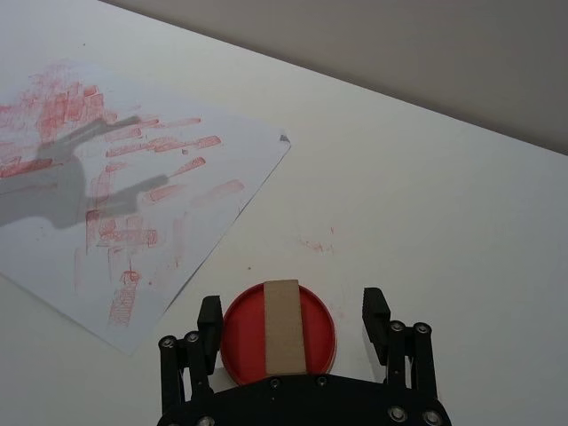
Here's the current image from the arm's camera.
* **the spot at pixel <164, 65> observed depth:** 38 centimetres
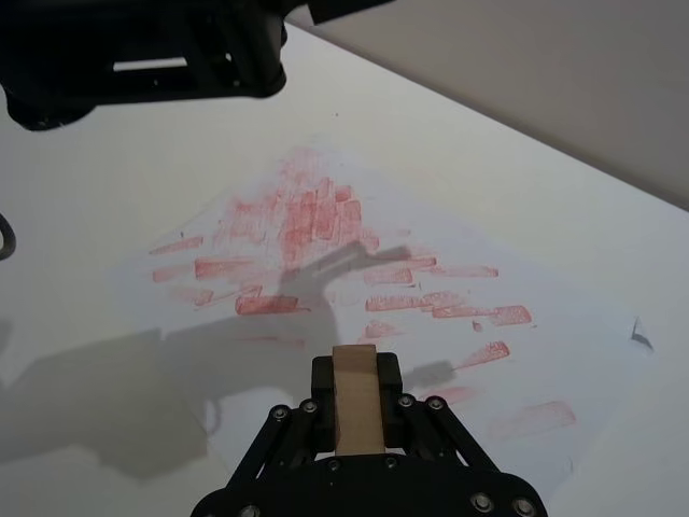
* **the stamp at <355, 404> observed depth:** 15 centimetres
